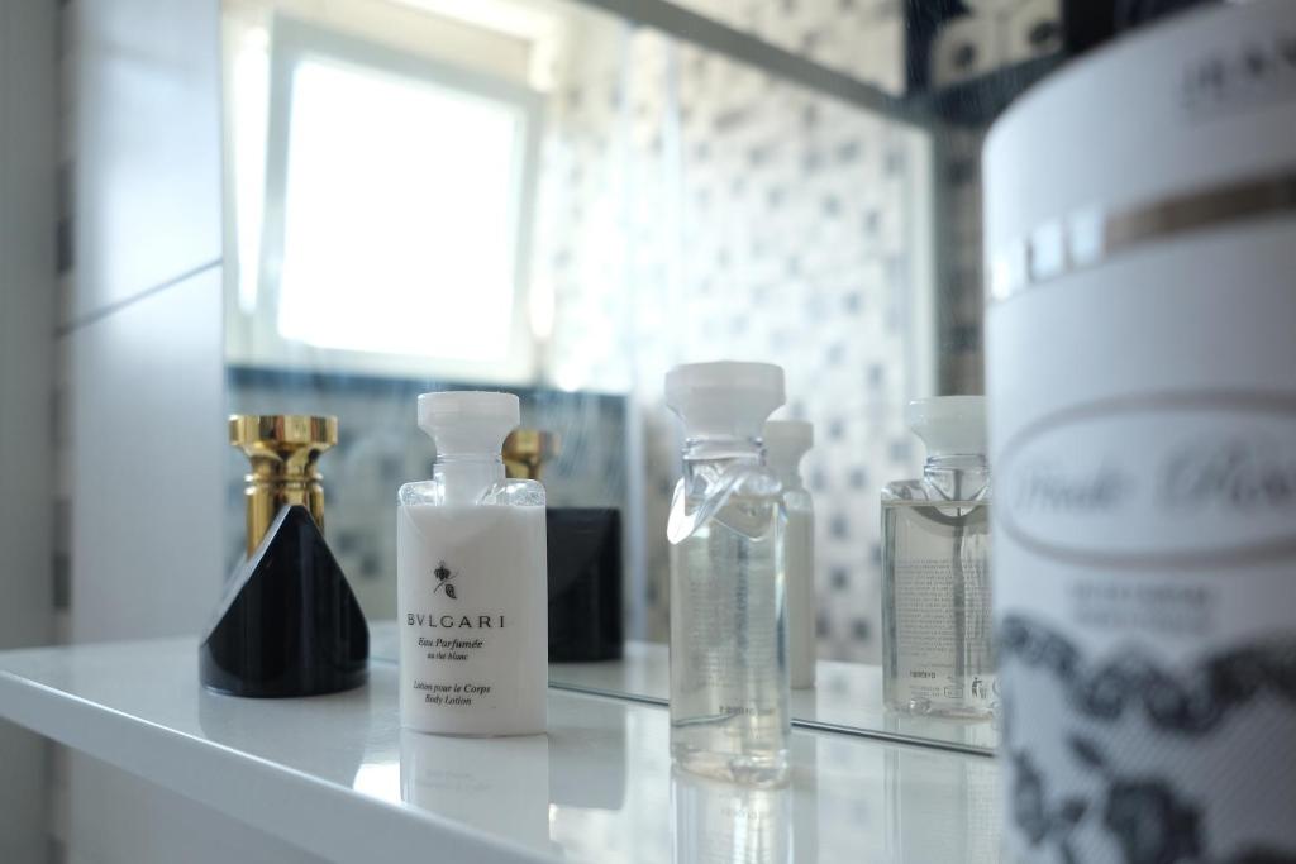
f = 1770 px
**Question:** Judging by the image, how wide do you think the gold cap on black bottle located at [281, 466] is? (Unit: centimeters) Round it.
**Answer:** 4 cm

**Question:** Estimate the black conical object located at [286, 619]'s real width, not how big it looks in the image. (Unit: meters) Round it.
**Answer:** 0.06 m

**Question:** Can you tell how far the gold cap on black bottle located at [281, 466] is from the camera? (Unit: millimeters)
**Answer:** 655 mm

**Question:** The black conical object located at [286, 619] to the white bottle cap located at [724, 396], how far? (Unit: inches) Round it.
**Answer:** 9 in

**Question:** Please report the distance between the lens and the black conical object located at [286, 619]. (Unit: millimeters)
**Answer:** 612 mm

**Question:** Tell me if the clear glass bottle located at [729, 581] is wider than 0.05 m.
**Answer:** No

